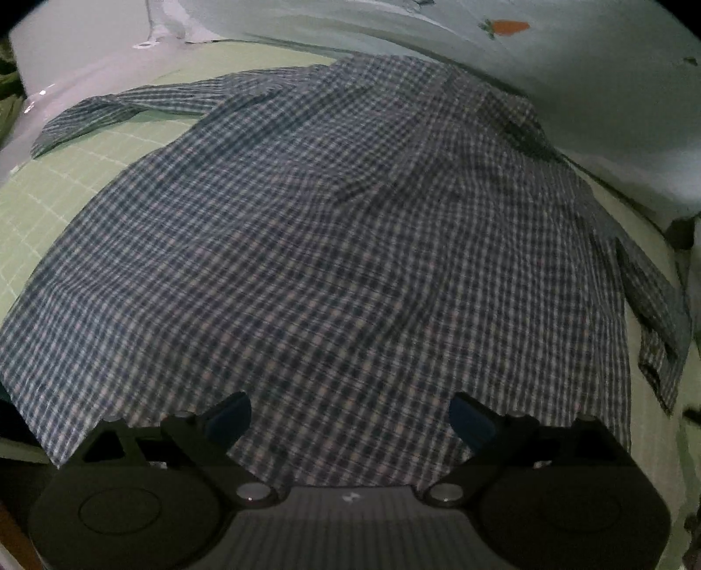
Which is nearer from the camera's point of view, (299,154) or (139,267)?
(139,267)

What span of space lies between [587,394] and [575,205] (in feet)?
0.819

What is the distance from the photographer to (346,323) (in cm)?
20.8

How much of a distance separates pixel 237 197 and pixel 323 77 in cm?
24.6

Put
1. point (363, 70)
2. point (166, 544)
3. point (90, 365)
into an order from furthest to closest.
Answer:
point (363, 70)
point (90, 365)
point (166, 544)

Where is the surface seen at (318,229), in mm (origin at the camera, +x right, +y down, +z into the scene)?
(-27, -64, 242)

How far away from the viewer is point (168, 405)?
17.0cm

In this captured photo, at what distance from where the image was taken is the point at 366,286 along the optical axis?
22.3 cm

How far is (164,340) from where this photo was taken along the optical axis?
0.604 feet

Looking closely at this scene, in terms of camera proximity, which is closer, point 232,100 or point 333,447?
point 333,447

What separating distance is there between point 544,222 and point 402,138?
183 millimetres

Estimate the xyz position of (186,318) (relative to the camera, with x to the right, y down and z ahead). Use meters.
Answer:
(-0.109, 0.003, 0.194)

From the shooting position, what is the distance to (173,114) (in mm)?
323

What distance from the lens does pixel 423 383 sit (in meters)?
0.202

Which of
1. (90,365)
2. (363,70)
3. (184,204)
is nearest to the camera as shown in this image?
(90,365)

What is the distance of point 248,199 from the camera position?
249 mm

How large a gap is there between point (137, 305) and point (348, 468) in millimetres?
176

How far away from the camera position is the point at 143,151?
0.945 ft

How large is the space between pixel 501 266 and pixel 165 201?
30.3 centimetres

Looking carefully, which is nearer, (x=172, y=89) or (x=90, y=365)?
(x=90, y=365)

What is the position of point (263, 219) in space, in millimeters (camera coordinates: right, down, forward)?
(-70, -73, 240)

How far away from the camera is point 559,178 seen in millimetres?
365
